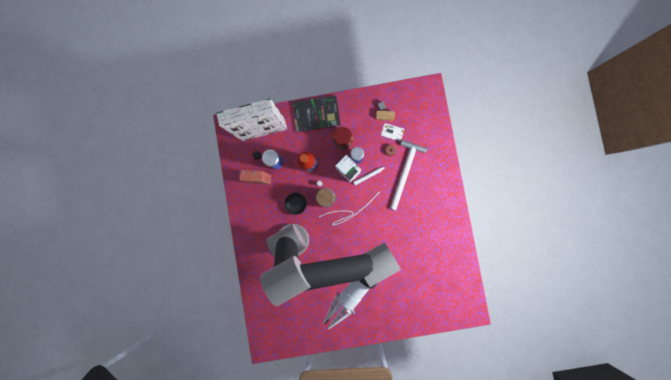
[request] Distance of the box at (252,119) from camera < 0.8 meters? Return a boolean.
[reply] False
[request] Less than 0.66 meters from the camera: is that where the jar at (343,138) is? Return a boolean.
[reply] False
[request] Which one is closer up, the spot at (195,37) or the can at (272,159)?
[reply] The can at (272,159).
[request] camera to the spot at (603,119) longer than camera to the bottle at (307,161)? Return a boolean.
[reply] True
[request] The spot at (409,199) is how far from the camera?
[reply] 1.56 meters.
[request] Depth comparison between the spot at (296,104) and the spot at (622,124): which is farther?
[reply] The spot at (622,124).
